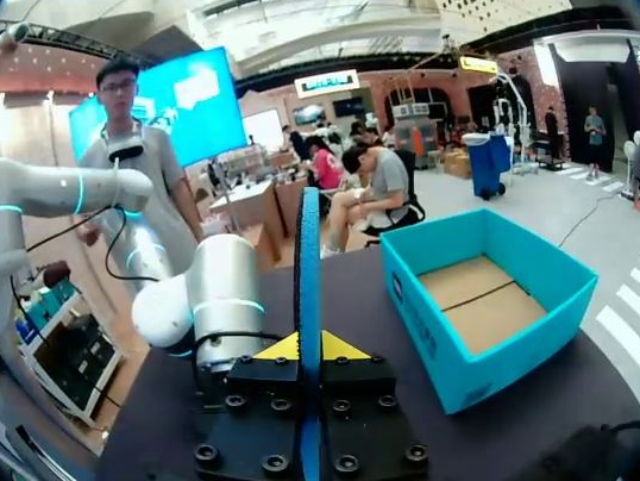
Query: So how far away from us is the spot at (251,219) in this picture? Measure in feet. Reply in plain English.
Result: Judging by eye, the spot at (251,219) is 8.0 feet from the camera.
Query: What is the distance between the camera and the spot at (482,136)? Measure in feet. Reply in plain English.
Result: Judging by eye, the spot at (482,136) is 8.3 feet from the camera.
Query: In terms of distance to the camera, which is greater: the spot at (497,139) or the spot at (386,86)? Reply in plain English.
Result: When the spot at (497,139) and the spot at (386,86) are compared by camera distance, the farther is the spot at (386,86).
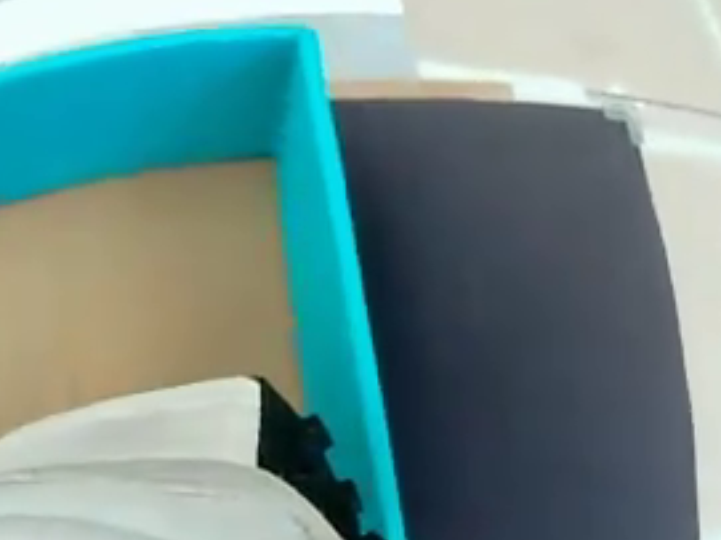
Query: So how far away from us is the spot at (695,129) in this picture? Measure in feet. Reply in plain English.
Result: Judging by eye, the spot at (695,129) is 5.1 feet from the camera.
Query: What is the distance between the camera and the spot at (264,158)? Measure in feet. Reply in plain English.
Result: Judging by eye, the spot at (264,158) is 1.2 feet from the camera.
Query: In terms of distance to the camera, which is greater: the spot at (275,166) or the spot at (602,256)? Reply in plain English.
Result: When the spot at (275,166) and the spot at (602,256) are compared by camera distance, the farther is the spot at (602,256).
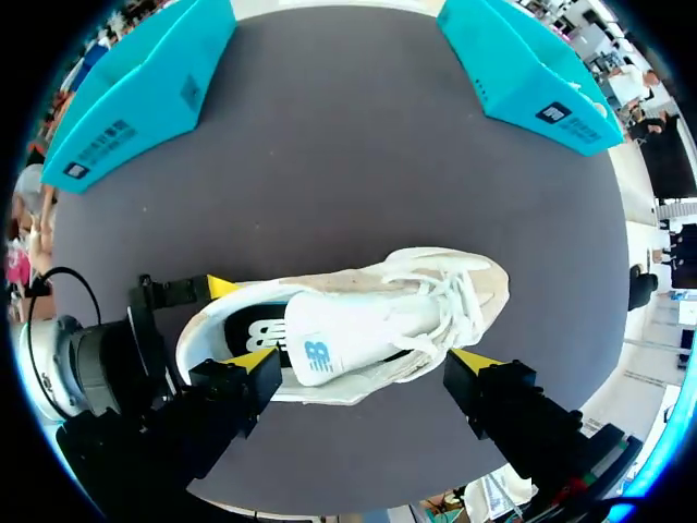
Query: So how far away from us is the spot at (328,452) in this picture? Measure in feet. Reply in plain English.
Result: Judging by eye, the spot at (328,452) is 0.7 feet from the camera.
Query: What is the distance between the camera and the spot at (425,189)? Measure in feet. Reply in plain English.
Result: Judging by eye, the spot at (425,189) is 0.8 feet from the camera.
